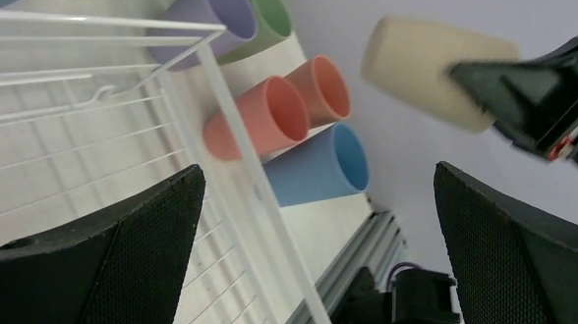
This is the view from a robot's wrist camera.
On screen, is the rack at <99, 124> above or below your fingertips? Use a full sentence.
The rack at <99, 124> appears above the fingertips in the frame.
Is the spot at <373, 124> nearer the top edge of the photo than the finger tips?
Yes.
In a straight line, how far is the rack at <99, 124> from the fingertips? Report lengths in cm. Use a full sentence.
Right now, the rack at <99, 124> is 27.3 centimetres from the gripper tips.
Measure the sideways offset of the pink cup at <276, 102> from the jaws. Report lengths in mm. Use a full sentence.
For the fingers to line up with the pink cup at <276, 102>, the hand should shift 49 millimetres to the left.
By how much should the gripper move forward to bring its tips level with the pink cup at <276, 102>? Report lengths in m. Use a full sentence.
The forward distance from the fingertips along the gripper's pointing direction to the pink cup at <276, 102> is 0.228 metres.
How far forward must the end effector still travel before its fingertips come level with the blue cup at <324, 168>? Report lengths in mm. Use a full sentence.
For the fingertips to be even with the blue cup at <324, 168>, the arm must advance 151 millimetres.
